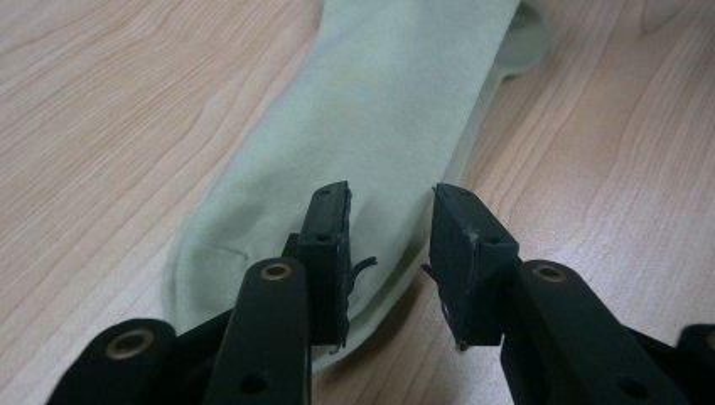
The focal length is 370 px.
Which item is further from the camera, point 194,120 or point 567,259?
point 194,120

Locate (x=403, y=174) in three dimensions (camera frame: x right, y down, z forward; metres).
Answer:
(0.014, -0.008, 0.110)

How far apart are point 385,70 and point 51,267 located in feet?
0.43

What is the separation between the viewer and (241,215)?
4.08 inches

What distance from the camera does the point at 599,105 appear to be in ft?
0.47

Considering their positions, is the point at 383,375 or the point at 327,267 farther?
the point at 383,375

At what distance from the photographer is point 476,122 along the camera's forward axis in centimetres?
13.9

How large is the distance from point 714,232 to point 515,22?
0.11 meters

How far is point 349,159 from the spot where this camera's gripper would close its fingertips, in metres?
0.02

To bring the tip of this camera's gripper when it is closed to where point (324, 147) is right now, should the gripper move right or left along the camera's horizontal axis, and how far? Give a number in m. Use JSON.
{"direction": "left", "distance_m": 0.020}

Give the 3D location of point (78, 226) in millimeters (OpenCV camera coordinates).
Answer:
(-99, 9, 129)

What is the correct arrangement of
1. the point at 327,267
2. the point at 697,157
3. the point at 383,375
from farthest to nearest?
the point at 697,157 > the point at 383,375 > the point at 327,267

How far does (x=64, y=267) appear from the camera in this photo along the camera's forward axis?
12.4 cm

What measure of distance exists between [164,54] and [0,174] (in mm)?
77

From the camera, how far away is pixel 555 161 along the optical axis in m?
0.13

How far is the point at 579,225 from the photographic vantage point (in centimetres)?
12.4

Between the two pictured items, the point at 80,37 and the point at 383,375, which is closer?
the point at 383,375

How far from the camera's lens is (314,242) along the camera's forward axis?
0.238ft

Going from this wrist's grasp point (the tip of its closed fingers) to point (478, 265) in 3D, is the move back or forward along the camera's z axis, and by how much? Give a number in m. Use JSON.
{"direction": "back", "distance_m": 0.042}

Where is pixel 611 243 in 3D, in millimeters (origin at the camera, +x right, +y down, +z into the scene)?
(84, 14, 121)

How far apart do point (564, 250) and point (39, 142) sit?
0.653 feet

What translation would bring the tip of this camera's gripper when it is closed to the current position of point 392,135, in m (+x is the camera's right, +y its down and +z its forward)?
(0.001, -0.029, 0.002)

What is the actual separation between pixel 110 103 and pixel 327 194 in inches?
4.60

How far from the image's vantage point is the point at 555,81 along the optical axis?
5.78 inches

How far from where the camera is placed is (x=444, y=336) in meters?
0.11

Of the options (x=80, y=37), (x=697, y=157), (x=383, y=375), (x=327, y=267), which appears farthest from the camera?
(x=80, y=37)

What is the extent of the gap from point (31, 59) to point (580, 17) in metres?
0.24
